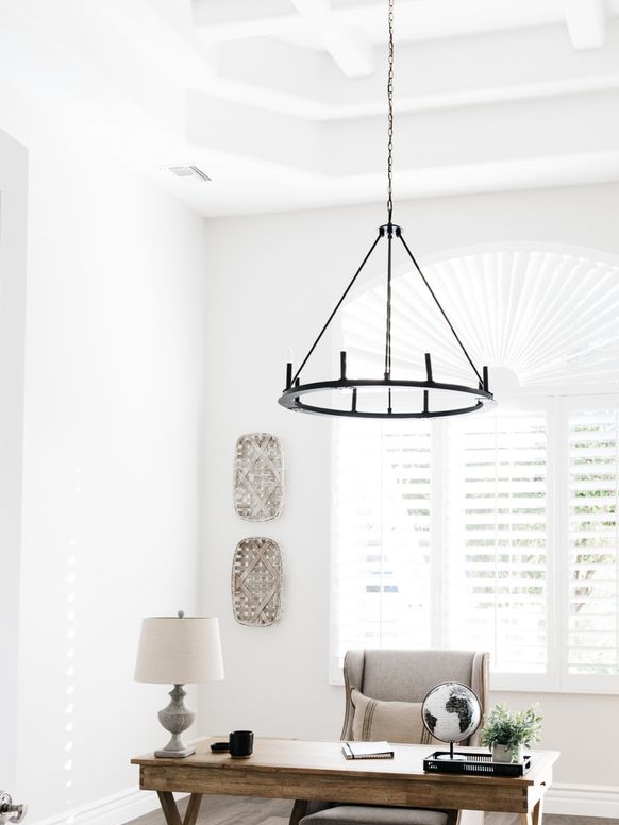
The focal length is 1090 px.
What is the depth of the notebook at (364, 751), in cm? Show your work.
Edge pixels: (341, 751), (393, 751)
True size ≈ 17.8 cm
Size in the image = 393 - 341 = 52 px
Depth = focal length * true size / size in the image = 1090 * 17.8 / 52 = 373.1 cm
